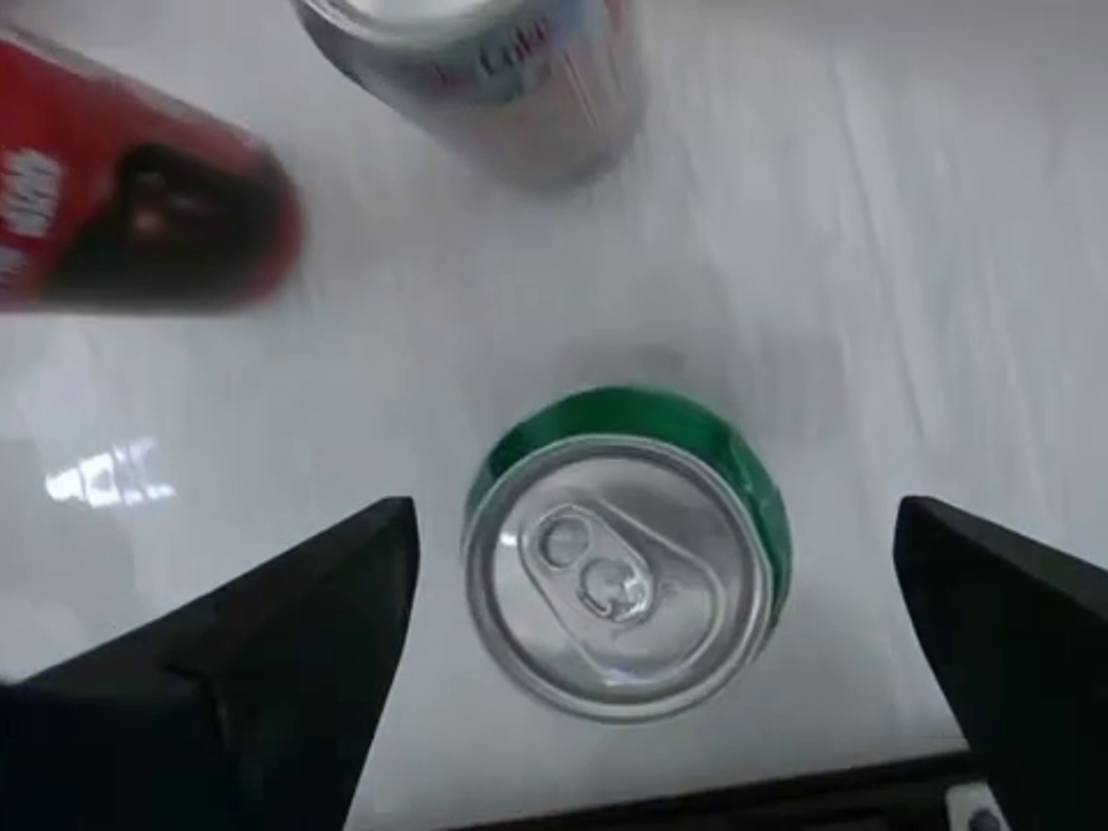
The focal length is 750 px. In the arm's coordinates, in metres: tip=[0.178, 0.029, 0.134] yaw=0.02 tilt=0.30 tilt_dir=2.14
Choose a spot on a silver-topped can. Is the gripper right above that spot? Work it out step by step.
Silver-topped can: pixel (629, 529)
Where the gripper would land: (681, 495)
Gap right in the picture ≈ -0.010 m
Gap up in the picture ≈ -0.007 m
Picture right, in the arm's axes = (cos(yaw), sin(yaw)) = (cos(0.02), sin(0.02)) = (1.000, 0.020)
Picture up, in the arm's axes = (-sin(yaw), cos(yaw)) = (-0.020, 1.000)
Move = gap right · picture right + gap up · picture up = -0.010 · (1.000, 0.020) + (-0.007) · (-0.020, 1.000) = (-0.010, -0.007) m
Goal = tip + move = (0.178, 0.029) + (-0.010, -0.007) = (0.168, 0.022) m
Length of the move = √((-0.010)² + (-0.007)²) = 0.012 m
Lined up (within 0.02 m)? 0.012 < 0.02, so yes
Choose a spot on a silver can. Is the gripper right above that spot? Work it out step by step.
Silver can: pixel (511, 72)
Where the gripper would land: (681, 495)
Gap right in the picture ≈ -0.031 m
Gap up in the picture ≈ 0.078 m
Picture right, in the arm's axes = (cos(yaw), sin(yaw)) = (cos(0.02), sin(0.02)) = (1.000, 0.020)
Picture up, in the arm's axes = (-sin(yaw), cos(yaw)) = (-0.020, 1.000)
Move = gap right · picture right + gap up · picture up = -0.031 · (1.000, 0.020) + 0.078 · (-0.020, 1.000) = (-0.033, 0.077) m
Goal = tip + move = (0.178, 0.029) + (-0.033, 0.077) = (0.145, 0.106) m
Length of the move = √((-0.033)² + 0.077²) = 0.084 m
Lined up (within 0.02 m)? 0.084 ≥ 0.02, so no
